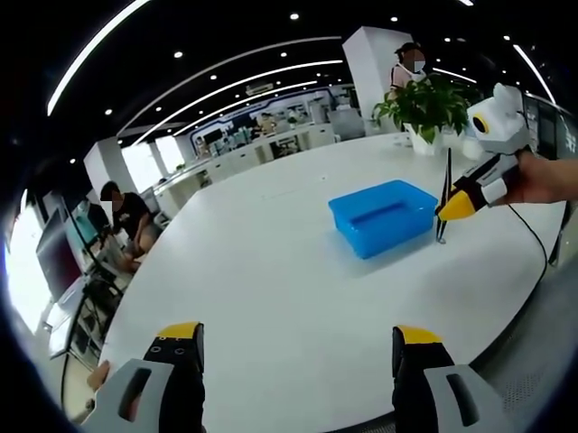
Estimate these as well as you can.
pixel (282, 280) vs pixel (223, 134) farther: pixel (223, 134)
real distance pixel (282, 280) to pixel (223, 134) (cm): 509
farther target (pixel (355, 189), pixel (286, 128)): pixel (286, 128)
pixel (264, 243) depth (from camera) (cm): 39
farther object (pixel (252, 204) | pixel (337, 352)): pixel (252, 204)
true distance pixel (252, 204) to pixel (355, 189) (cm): 31
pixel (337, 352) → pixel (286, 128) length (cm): 461
